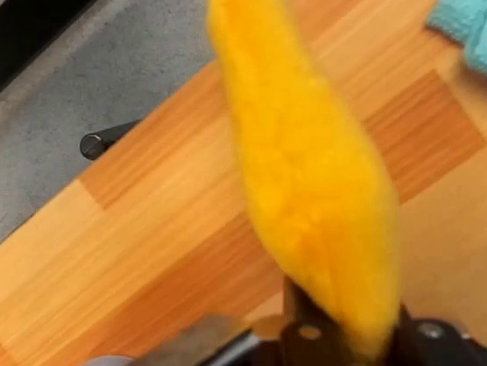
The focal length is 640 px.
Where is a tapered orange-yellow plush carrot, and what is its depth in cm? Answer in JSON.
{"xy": [323, 200], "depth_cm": 14.0}
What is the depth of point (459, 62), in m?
0.20
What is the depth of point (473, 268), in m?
0.22
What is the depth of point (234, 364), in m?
0.12
